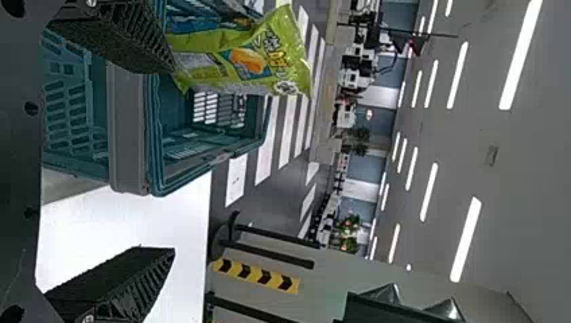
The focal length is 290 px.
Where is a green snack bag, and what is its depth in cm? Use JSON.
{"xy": [240, 57], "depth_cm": 37.0}
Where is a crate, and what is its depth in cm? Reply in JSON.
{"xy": [138, 136], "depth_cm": 23.1}
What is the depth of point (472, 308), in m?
2.457
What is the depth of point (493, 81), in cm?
399.4
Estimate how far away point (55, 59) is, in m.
0.250
